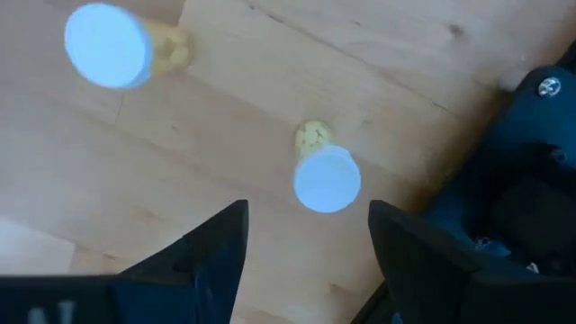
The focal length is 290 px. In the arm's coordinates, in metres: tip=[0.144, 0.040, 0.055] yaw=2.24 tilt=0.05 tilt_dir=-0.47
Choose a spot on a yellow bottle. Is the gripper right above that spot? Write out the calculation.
Yellow bottle: at (326, 178)
Spot straight below the gripper: (313, 201)
Gap right in the image: about 0.005 m
Gap up in the image: about 0.010 m
Image right, in the arm's axes = (cos(yaw), sin(yaw)) = (cos(2.24), sin(2.24)) = (-0.620, 0.784)
Image up, in the arm's axes = (-sin(yaw), cos(yaw)) = (-0.784, -0.620)
Move = gap right * image right + gap up * image up = 0.005 * (-0.620, 0.784) + 0.010 * (-0.784, -0.620) = (-0.011, -0.002) m
New position = tip + move = (0.144, 0.040) + (-0.011, -0.002) = (0.133, 0.038) m
Distance to move = sqrt((-0.011)^2 + (-0.002)^2) = 0.011 m
Lined up (within 0.02 m)? 0.011 < 0.02, so yes
